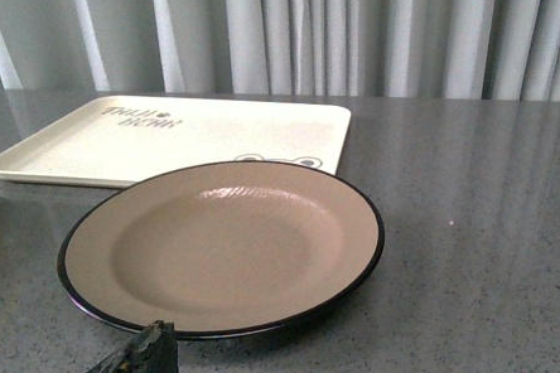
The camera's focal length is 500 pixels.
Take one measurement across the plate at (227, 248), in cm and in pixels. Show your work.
True size ≈ 21.3 cm
Edges: (60, 276), (383, 224)
Size in the image = sqrt((383 - 60)^2 + (276 - 224)^2) = 327 px
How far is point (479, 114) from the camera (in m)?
0.724
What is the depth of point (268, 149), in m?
0.601
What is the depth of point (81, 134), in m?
0.638
